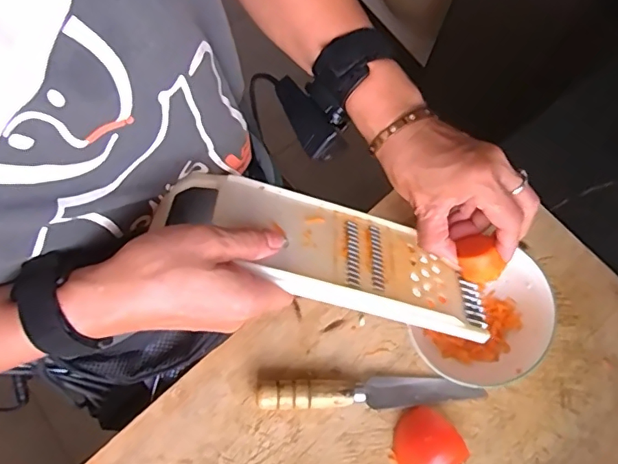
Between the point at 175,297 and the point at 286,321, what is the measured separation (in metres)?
0.211

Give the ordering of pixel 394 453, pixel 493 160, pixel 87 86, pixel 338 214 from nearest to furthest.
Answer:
1. pixel 87 86
2. pixel 493 160
3. pixel 338 214
4. pixel 394 453

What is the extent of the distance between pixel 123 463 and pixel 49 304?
0.800 feet

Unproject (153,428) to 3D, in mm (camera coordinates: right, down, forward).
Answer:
(-139, 175, 459)

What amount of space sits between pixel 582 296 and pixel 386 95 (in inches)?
11.48

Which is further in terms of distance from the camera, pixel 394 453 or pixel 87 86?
pixel 394 453

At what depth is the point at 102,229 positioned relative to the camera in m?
0.309

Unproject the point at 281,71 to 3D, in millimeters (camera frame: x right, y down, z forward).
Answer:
(-45, -261, 836)

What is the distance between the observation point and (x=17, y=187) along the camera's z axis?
9.61 inches

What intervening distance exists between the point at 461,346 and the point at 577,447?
135mm

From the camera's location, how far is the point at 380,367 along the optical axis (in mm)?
474

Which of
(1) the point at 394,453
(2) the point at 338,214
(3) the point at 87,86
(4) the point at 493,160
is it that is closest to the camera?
(3) the point at 87,86

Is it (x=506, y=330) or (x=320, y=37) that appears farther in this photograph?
(x=506, y=330)

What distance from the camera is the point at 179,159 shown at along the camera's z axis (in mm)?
323

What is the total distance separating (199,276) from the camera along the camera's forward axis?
286mm

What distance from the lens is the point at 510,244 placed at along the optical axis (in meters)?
0.363

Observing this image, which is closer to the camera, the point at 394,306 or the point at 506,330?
the point at 394,306

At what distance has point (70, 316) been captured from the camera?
27.6 centimetres

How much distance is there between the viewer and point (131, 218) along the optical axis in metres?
0.326

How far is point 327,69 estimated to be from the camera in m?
0.359

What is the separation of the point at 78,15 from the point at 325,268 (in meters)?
0.204

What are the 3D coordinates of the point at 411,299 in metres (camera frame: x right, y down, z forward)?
(0.071, 0.046, 0.353)

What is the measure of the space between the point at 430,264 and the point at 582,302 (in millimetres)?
203
